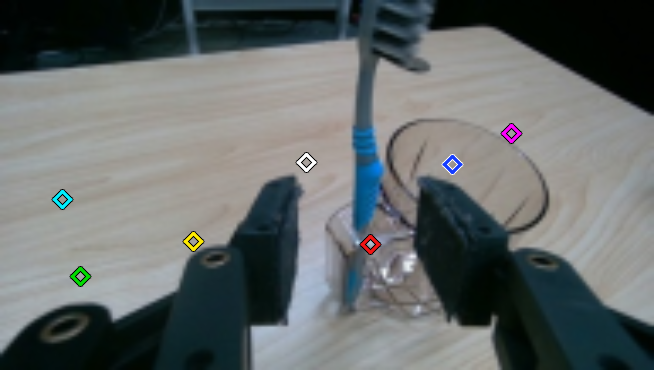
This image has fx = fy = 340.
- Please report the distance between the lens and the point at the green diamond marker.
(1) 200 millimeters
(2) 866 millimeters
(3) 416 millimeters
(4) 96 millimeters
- (1)
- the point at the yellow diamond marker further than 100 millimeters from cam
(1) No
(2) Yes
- (2)
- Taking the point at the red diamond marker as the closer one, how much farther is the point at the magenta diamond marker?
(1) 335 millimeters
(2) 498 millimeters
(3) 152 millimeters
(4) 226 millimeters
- (4)
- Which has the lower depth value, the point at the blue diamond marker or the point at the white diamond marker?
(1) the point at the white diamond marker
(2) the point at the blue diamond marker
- (2)
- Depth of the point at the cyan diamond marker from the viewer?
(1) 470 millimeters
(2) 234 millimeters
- (2)
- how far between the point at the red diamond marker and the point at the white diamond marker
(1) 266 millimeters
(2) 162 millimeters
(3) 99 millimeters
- (2)
